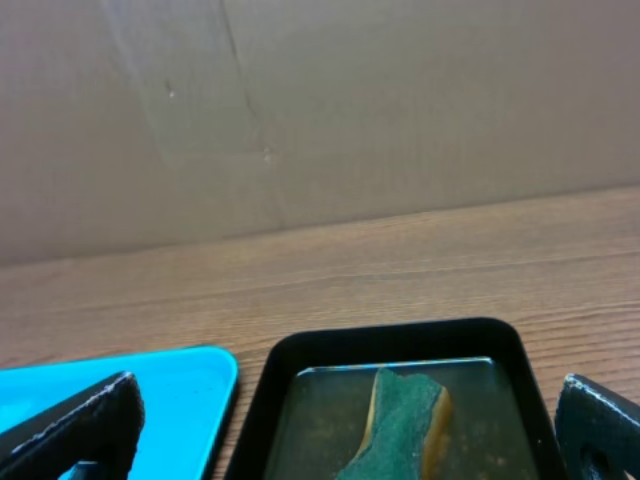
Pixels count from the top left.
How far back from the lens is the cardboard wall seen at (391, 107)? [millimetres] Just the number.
557
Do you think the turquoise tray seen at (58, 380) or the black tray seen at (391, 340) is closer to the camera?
black tray
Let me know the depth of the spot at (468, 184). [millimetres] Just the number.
593
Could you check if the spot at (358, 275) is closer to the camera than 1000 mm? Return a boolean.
true
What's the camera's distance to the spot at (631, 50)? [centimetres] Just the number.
48.5
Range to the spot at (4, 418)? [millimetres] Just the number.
405
